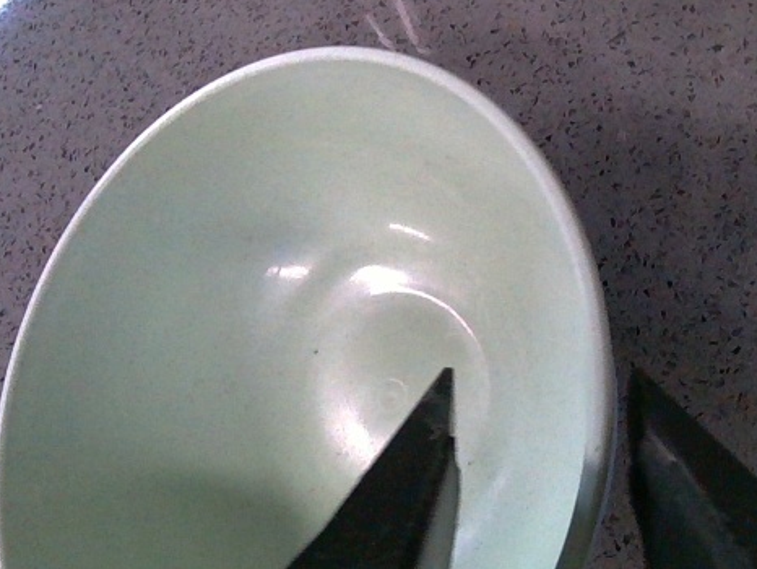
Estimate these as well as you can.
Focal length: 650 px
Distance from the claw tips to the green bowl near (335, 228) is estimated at 92 mm.
